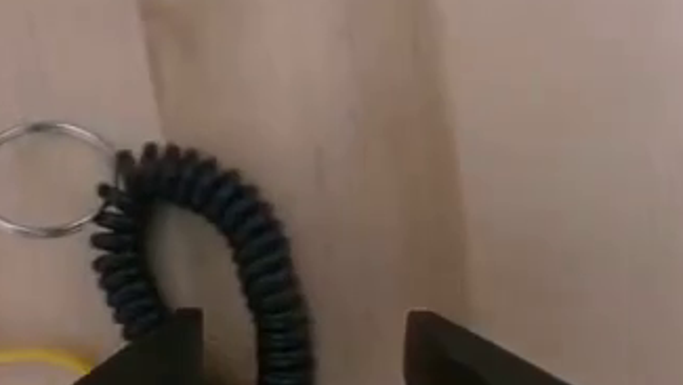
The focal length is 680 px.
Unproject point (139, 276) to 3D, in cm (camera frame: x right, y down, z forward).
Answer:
(-3.4, 1.4, 11.2)

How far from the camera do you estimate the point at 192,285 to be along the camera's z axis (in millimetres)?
120

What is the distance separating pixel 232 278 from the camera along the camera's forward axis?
0.119 meters

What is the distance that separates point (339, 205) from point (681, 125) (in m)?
0.056

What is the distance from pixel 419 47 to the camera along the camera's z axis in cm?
11.8

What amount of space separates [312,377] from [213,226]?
1.23 inches

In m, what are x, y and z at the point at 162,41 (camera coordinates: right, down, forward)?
(-0.032, -0.027, 0.119)

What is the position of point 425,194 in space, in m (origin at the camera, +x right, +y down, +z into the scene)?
(0.014, 0.000, 0.118)

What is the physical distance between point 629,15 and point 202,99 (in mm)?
71

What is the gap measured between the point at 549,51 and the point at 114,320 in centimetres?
8.8

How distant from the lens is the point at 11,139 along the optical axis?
12.1 centimetres

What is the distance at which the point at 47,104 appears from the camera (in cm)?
12.0

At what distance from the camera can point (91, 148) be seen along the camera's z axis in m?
0.120

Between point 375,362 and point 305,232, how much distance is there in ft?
0.084

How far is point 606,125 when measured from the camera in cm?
11.7

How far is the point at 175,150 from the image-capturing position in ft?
0.383

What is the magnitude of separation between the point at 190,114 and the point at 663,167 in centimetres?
7.9

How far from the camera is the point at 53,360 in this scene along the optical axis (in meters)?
0.119
